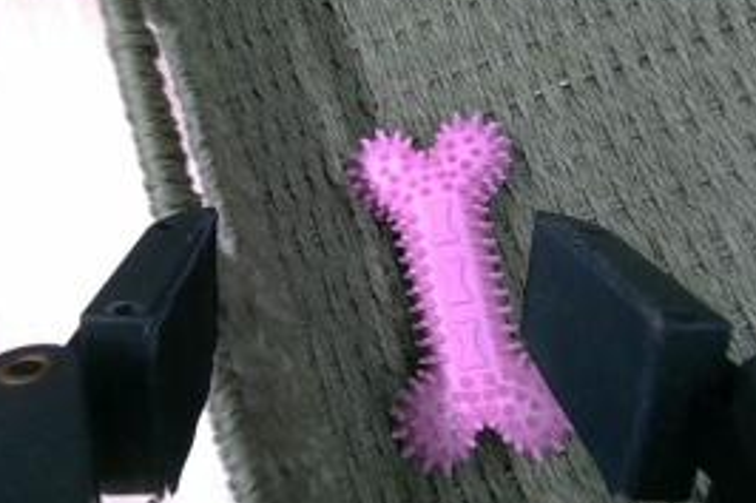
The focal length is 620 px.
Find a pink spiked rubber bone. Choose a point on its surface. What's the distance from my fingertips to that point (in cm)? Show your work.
Where the fingertips would meet: pixel (360, 243), depth ~ 11.2 cm
Pink spiked rubber bone: pixel (478, 387), depth ~ 19.7 cm
Forward = object depth - fingertip depth = 19.7 - 11.2 = 8.5 cm
Right of the fingertips ~ 4.4 cm
Down from the fingertips ~ 5.1 cm
Straight-line distance = sqrt(forward**2 + right**2 + down**2) = sqrt(8.5**2 + 4.4**2 + 5.1**2) = 10.8 cm
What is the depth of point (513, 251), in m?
0.23
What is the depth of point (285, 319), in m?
0.23
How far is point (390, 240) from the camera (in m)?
0.24
